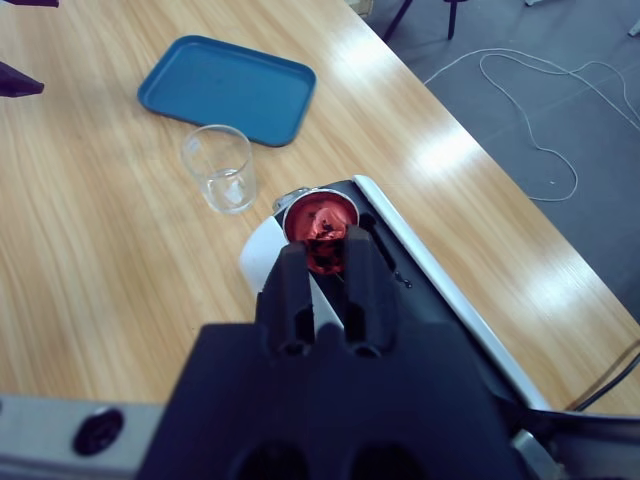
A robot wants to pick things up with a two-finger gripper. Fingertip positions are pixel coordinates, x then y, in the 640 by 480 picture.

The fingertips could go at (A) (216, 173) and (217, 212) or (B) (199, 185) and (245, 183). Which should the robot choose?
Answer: A

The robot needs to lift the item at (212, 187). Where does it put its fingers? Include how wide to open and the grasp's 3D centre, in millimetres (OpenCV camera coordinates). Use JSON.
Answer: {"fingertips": [[190, 170], [236, 214]], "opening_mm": 89, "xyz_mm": [-145, -78, 374]}

